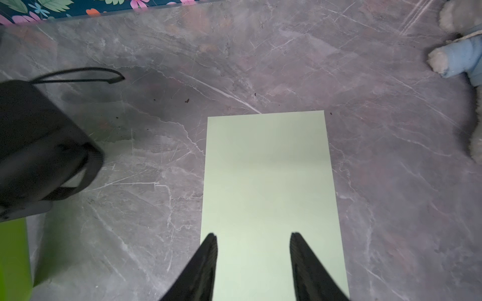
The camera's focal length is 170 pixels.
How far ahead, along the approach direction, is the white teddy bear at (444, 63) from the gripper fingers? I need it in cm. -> 24.5
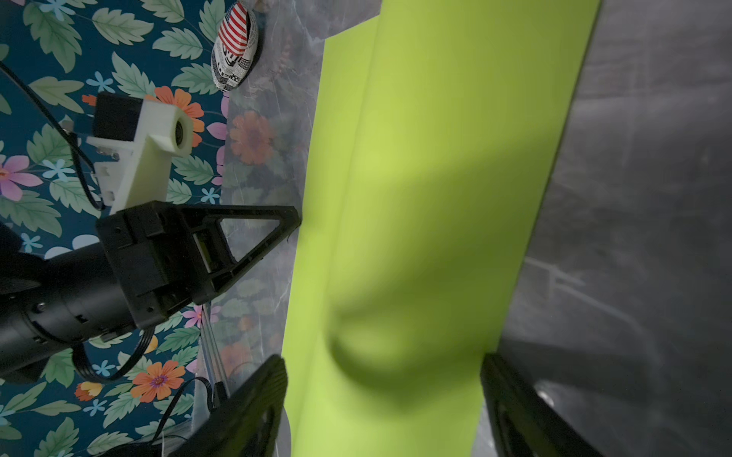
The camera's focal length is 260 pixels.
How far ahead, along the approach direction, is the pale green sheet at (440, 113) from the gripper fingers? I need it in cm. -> 2.9
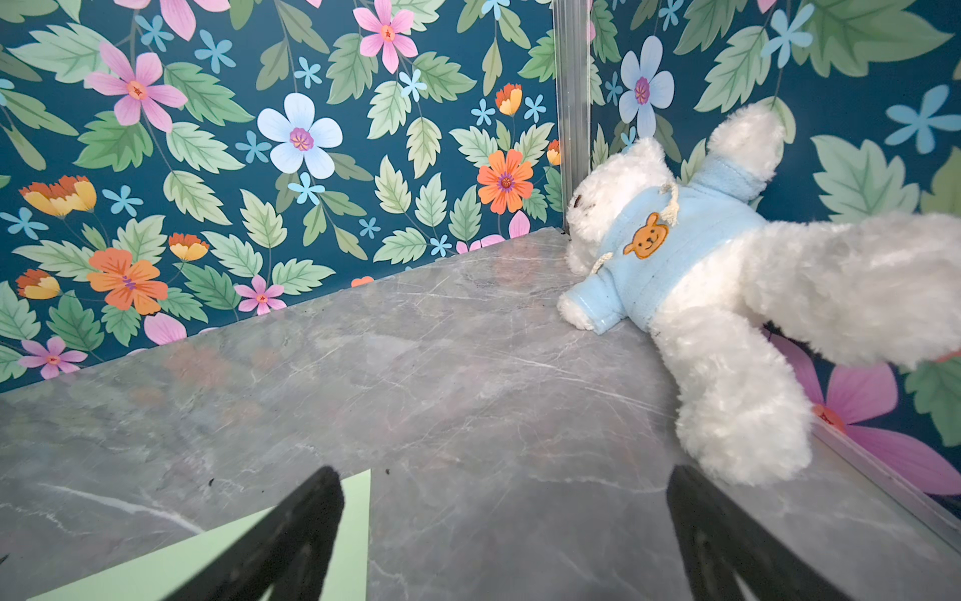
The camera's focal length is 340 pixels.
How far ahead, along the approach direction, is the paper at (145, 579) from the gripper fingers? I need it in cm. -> 4.8
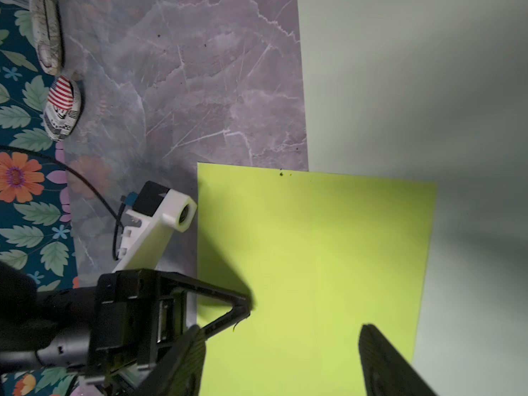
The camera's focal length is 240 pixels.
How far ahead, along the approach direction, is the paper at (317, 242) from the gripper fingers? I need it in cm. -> 7.9
